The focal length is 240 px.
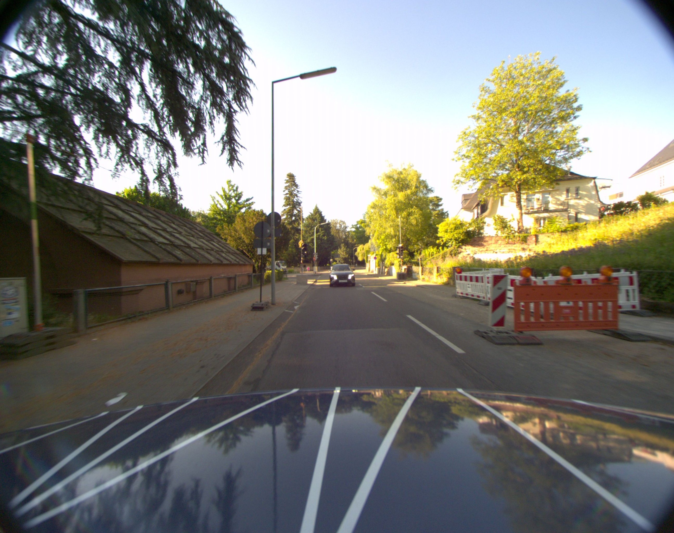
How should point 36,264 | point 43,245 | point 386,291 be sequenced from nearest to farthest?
point 43,245
point 36,264
point 386,291

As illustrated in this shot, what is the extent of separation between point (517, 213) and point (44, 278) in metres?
38.5

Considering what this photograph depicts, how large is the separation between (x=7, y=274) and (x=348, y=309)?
1073 cm

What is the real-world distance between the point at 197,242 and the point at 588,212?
3919 centimetres

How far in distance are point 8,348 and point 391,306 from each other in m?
9.33

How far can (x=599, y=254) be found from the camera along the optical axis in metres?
10.7

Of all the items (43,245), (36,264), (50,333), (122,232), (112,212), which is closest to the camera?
(50,333)

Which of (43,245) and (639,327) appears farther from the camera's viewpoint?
(43,245)

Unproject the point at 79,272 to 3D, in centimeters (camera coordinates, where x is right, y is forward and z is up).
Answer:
(-740, 676, -11)

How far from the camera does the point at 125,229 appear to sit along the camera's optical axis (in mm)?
9105

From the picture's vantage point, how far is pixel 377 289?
647 inches

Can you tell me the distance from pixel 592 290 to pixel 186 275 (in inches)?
541

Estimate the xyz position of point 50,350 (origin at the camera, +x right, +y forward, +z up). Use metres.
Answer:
(-4.83, 3.97, -1.36)

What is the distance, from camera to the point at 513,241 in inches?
947

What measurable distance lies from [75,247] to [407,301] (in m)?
11.6

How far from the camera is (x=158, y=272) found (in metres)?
8.49

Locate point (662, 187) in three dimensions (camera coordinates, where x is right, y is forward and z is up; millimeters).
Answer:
(48083, 35078, 12098)

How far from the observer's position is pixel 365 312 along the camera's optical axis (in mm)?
8560

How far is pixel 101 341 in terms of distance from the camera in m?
4.98

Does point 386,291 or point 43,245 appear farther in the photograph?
point 386,291

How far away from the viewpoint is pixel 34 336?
3.89 m

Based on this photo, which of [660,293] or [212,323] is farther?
[660,293]

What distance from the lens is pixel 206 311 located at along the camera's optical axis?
815 cm
